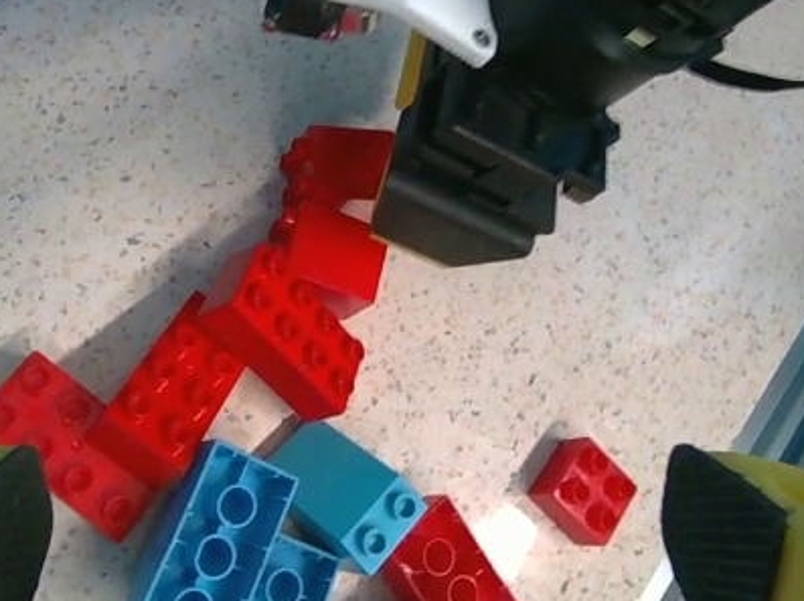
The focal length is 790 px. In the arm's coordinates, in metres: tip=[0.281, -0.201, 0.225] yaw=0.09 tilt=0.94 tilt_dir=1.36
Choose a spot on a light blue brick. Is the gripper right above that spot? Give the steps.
Light blue brick: at (357, 506)
Spot straight below the gripper: (139, 517)
Gap right in the picture ≈ 0.072 m
Gap up in the picture ≈ 0.005 m
Picture right, in the arm's axes = (cos(yaw), sin(yaw)) = (cos(0.09), sin(0.09)) = (0.996, 0.090)
Picture up, in the arm's axes = (-sin(yaw), cos(yaw)) = (-0.090, 0.996)
Move = gap right × picture right + gap up × picture up = 0.072 × (0.996, 0.090) + 0.005 × (-0.090, 0.996) = (0.071, 0.011) m
Target = tip + move = (0.281, -0.201) + (0.071, 0.011) = (0.352, -0.190) m
Distance to move = √(0.071² + 0.011²) = 0.072 m
Lined up (within 0.02 m)? 0.072 ≥ 0.02, so no
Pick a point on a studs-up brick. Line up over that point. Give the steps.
Studs-up brick: at (582, 490)
Spot straight below the gripper: (139, 517)
Gap right in the picture ≈ 0.178 m
Gap up in the picture ≈ 0.013 m
Picture right, in the arm's axes = (cos(yaw), sin(yaw)) = (cos(0.09), sin(0.09)) = (0.996, 0.090)
Picture up, in the arm's axes = (-sin(yaw), cos(yaw)) = (-0.090, 0.996)
Move = gap right × picture right + gap up × picture up = 0.178 × (0.996, 0.090) + 0.013 × (-0.090, 0.996) = (0.176, 0.029) m
Target = tip + move = (0.281, -0.201) + (0.176, 0.029) = (0.457, -0.172) m
Distance to move = √(0.176² + 0.029²) = 0.178 m
Lined up already (within 0.02 m)? 0.178 ≥ 0.02, so no
